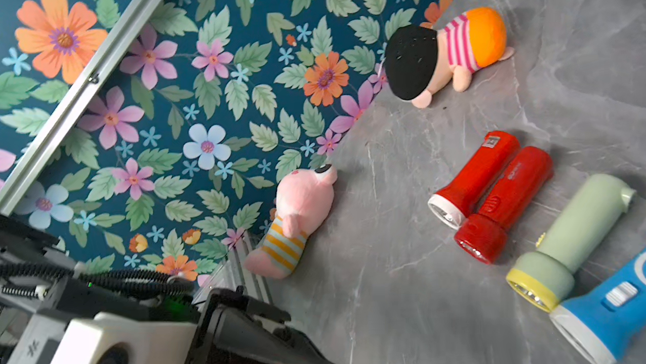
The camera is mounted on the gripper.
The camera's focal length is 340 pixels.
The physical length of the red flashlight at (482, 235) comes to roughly 0.122 meters.
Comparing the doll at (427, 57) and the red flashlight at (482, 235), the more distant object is the doll.
